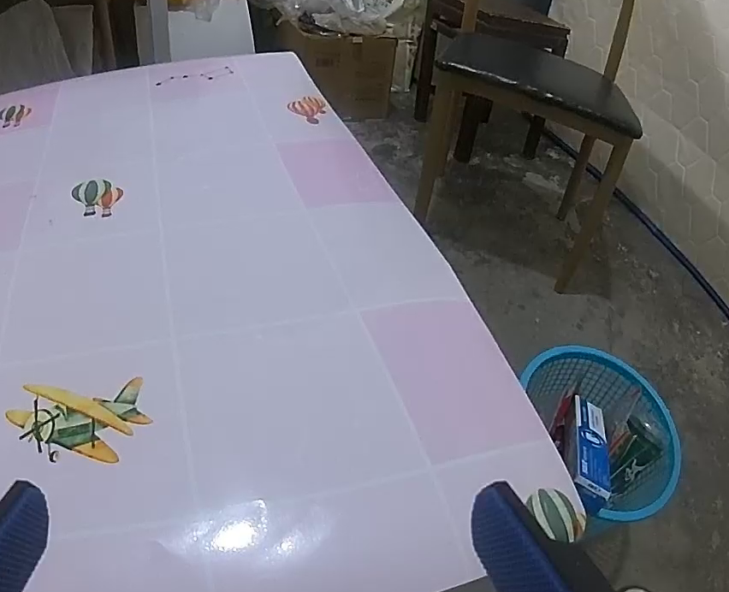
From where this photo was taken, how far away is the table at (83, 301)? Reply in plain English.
Its depth is about 10 inches.
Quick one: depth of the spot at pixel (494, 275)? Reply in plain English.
44 inches from the camera.
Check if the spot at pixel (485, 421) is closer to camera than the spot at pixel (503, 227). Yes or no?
yes
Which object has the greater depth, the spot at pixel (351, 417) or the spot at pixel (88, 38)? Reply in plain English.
The spot at pixel (88, 38) is more distant.
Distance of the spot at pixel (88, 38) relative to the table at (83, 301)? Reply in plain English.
I'd say 50 inches.
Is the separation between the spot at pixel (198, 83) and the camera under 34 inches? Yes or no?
yes
